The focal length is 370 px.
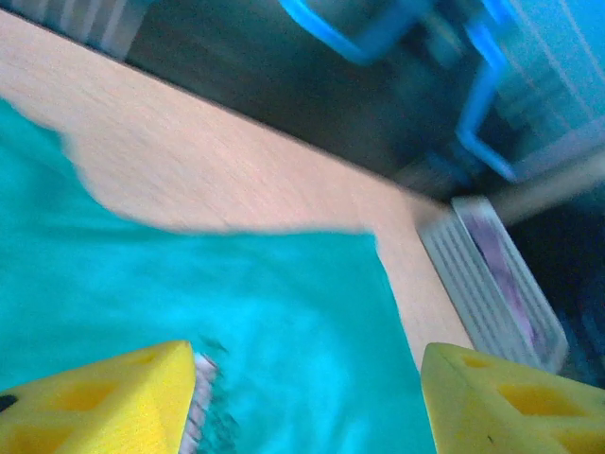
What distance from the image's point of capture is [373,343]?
0.45 metres

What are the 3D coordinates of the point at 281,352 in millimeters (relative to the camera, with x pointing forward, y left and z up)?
(351, 20, -120)

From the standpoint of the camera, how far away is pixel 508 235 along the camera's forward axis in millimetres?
735

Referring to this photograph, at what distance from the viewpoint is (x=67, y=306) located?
0.826 feet

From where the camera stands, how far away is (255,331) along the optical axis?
34.3cm

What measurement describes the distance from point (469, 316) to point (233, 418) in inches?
18.11

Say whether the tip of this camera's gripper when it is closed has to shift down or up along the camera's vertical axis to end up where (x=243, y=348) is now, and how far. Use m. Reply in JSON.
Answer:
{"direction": "down", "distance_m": 0.074}

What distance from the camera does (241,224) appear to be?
0.40 metres

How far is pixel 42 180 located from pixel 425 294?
20.48 inches

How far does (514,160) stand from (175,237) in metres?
0.63

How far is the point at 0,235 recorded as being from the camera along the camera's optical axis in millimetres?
245

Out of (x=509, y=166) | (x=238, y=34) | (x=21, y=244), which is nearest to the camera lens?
(x=21, y=244)

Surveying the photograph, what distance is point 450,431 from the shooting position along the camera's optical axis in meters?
0.08

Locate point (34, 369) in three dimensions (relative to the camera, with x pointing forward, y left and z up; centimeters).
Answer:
(22.5, 16.6, -8.8)

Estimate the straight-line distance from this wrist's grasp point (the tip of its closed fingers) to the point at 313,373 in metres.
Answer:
0.29

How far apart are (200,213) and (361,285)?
232 mm

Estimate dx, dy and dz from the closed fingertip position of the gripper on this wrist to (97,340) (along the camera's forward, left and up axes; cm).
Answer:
(16.1, 14.4, -4.6)

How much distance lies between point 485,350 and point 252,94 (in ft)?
1.75

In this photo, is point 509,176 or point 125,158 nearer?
point 125,158

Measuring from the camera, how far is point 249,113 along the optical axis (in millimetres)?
483

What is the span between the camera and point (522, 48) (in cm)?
46.5

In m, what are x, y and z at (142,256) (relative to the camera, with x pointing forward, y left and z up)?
(0.302, 0.132, -0.025)

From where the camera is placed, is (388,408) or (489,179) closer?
(388,408)

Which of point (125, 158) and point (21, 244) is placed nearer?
point (21, 244)

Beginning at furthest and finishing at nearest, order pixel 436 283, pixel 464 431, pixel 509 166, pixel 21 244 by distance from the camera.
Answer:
1. pixel 509 166
2. pixel 436 283
3. pixel 21 244
4. pixel 464 431

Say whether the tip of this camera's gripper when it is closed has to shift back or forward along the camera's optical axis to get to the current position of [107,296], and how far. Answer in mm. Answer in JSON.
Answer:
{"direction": "forward", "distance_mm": 178}

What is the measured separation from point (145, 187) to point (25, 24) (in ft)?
0.61
